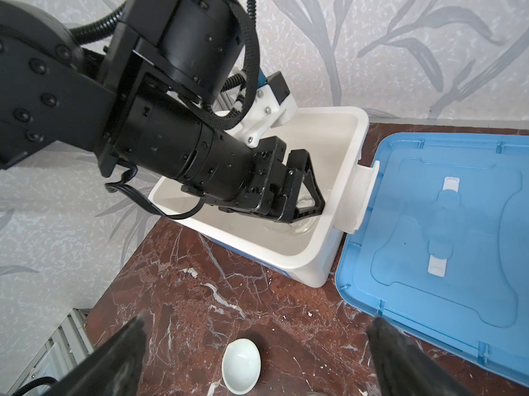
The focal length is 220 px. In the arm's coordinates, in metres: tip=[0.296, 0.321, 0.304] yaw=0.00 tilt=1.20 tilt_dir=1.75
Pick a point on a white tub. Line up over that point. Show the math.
White tub: at (288, 267)
Spot straight below the gripper: (342, 373)
Gap right in the image ≈ -0.014 m
Gap up in the image ≈ 0.075 m
Image right, in the arm's axes = (cos(yaw), sin(yaw)) = (cos(0.00), sin(0.00)) = (1.000, 0.000)
Image up, in the arm's axes = (-sin(yaw), cos(yaw)) = (0.000, 1.000)
Move = gap right × image right + gap up × image up = -0.014 × (1.000, 0.000) + 0.075 × (0.000, 1.000) = (-0.014, 0.075) m
Goal = tip + move = (0.296, 0.321) + (-0.014, 0.075) = (0.282, 0.396) m
Distance to move = √((-0.014)² + 0.075²) = 0.076 m
Lined up already (within 0.02 m)? 0.076 ≥ 0.02, so no
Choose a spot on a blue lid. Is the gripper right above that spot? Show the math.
Blue lid: at (460, 223)
Spot straight below the gripper: (342, 373)
Gap right in the image ≈ 0.213 m
Gap up in the image ≈ 0.162 m
Image right, in the arm's axes = (cos(yaw), sin(yaw)) = (cos(0.00), sin(0.00)) = (1.000, 0.000)
Image up, in the arm's axes = (-sin(yaw), cos(yaw)) = (0.000, 1.000)
Move = gap right × image right + gap up × image up = 0.213 × (1.000, 0.000) + 0.162 × (0.000, 1.000) = (0.213, 0.162) m
Goal = tip + move = (0.296, 0.321) + (0.213, 0.162) = (0.509, 0.483) m
Distance to move = √(0.213² + 0.162²) = 0.268 m
Lined up (within 0.02 m)? 0.268 ≥ 0.02, so no
